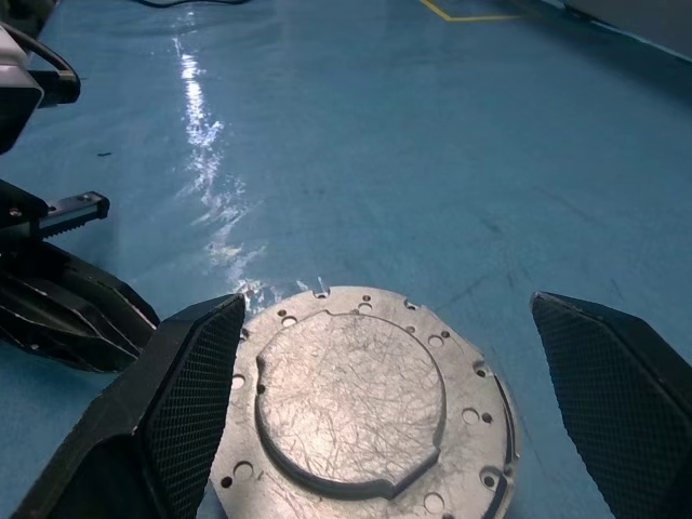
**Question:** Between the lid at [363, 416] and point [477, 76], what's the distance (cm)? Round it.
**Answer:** 42

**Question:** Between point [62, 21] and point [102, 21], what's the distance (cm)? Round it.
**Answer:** 5

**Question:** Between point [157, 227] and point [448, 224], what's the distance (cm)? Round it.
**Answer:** 17

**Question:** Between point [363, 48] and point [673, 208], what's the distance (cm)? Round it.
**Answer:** 35

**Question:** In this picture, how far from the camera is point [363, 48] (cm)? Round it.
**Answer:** 49

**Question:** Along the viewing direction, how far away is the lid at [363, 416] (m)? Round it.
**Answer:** 0.12

